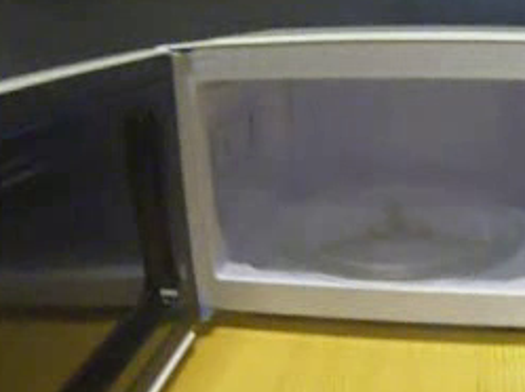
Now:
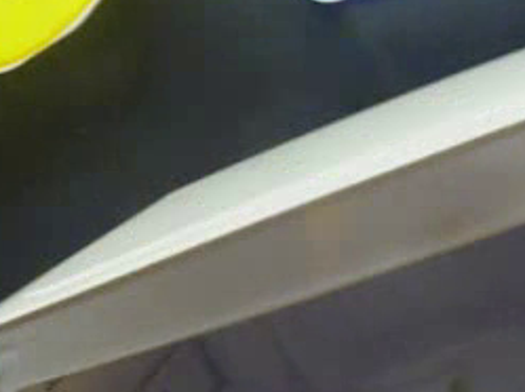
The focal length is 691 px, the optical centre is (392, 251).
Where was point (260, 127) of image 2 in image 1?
[333, 21]
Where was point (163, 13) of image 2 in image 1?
out of view
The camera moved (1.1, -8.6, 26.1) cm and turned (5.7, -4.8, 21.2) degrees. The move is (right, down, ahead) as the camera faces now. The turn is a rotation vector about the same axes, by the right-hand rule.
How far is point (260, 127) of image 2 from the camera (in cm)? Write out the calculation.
Same point in image 1: (333, 21)
Lens distortion: too large to triangulate
Depth ~ 56.1 cm
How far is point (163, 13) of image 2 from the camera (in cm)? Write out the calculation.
Same point in image 1: out of view, so can't triangulate
Depth ~ 53.7 cm
